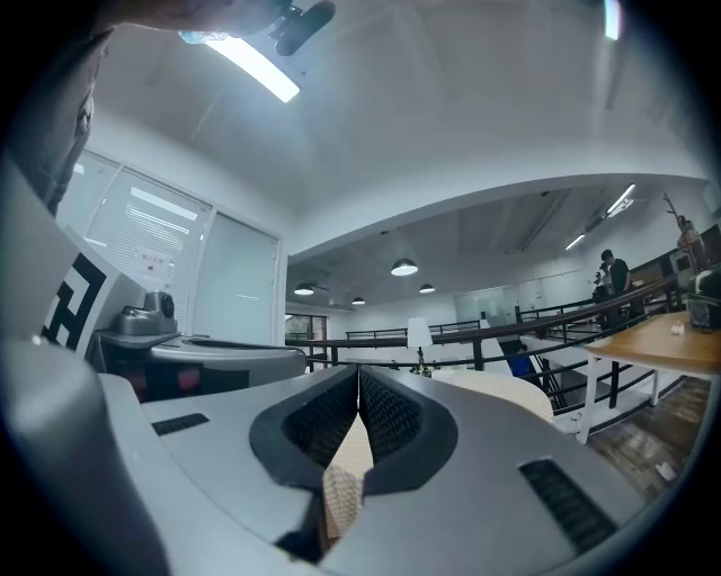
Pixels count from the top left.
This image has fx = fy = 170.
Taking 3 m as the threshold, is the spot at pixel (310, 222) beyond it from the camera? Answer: No.
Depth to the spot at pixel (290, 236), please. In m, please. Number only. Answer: 2.28
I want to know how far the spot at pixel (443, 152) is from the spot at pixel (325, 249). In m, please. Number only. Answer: 1.80
